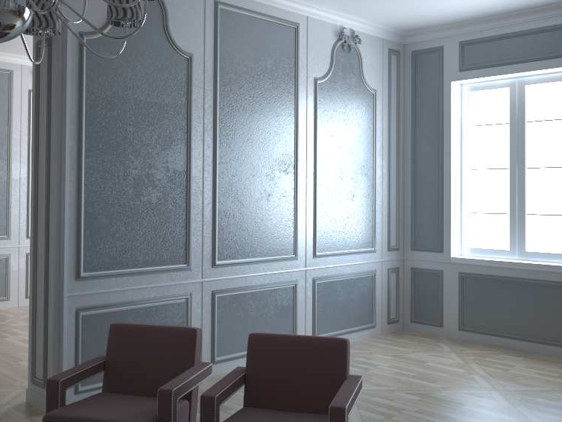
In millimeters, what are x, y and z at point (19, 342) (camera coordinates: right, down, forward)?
(-2173, 1092, 5579)

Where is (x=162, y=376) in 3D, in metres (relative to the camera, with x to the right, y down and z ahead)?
(-0.54, 0.75, 3.05)

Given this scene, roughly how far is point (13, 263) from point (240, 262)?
3.67m

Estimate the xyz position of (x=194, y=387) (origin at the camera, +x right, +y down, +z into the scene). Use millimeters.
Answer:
(-373, 756, 2879)

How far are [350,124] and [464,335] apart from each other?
2.07 metres

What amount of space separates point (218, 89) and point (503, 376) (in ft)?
9.18

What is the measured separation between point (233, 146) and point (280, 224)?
0.74m

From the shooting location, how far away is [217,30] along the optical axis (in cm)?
452

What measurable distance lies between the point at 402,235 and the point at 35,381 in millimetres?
3492

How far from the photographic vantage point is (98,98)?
3.91m

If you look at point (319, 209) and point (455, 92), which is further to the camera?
point (455, 92)

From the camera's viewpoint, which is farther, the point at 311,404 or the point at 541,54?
the point at 541,54

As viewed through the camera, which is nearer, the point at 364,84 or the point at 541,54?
the point at 541,54

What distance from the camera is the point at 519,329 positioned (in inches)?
212

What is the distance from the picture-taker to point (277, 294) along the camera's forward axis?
5.01 metres

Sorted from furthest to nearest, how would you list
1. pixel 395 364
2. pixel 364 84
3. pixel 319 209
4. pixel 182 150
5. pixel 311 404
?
pixel 364 84 > pixel 319 209 > pixel 395 364 > pixel 182 150 > pixel 311 404

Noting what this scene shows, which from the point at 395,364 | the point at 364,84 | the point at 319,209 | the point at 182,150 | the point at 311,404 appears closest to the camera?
the point at 311,404

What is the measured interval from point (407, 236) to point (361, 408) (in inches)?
98.5

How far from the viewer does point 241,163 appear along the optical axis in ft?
15.5

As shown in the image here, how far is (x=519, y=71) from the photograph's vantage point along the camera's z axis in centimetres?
533

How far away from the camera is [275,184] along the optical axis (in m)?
4.96

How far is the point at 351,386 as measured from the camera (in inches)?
107

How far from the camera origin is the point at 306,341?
9.48 ft
